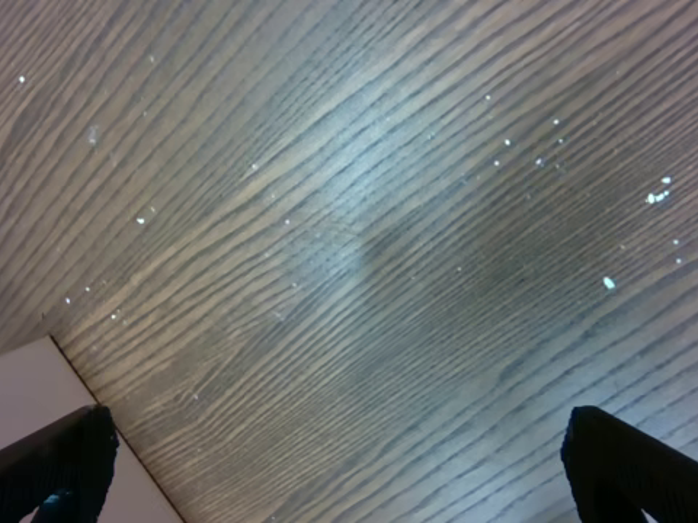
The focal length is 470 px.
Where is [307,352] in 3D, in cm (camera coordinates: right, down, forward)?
(-2.4, 5.2, 27.0)

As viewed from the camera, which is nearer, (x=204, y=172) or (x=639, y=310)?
(x=639, y=310)

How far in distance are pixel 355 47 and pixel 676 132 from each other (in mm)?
155

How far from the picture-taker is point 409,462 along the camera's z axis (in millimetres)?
270

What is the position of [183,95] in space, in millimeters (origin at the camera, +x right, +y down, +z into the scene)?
(-91, -92, 256)

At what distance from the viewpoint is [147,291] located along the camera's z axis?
28.2 cm

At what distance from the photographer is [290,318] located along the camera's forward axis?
268 mm

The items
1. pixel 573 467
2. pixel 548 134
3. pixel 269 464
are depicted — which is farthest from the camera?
pixel 269 464

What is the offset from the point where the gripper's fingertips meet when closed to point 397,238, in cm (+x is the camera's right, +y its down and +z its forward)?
(2.9, -4.6, 15.4)

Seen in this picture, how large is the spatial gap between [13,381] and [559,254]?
30.6 centimetres

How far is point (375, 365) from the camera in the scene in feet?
0.865

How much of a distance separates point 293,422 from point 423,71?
0.207 m

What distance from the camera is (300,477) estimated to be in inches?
11.22

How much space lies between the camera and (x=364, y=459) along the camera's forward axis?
0.275 metres

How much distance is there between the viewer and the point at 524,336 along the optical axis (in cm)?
24.6

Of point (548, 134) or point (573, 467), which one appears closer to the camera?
point (573, 467)

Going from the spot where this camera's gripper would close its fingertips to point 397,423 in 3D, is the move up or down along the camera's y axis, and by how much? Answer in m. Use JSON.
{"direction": "down", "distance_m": 0.057}

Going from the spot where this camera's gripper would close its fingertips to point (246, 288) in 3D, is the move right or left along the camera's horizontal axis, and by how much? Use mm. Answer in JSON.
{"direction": "left", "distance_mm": 56}

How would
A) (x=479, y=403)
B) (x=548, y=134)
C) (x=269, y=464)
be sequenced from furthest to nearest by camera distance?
(x=269, y=464)
(x=479, y=403)
(x=548, y=134)

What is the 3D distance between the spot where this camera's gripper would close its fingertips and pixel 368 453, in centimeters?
19.6

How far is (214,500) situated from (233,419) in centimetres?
6.1

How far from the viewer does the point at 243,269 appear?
26.8cm

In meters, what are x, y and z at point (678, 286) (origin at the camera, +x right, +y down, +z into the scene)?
(0.157, 0.012, 0.229)

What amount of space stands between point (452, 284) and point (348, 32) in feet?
0.454

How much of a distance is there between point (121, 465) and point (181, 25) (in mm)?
264

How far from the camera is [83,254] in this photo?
285 mm

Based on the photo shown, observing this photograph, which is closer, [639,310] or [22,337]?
[639,310]
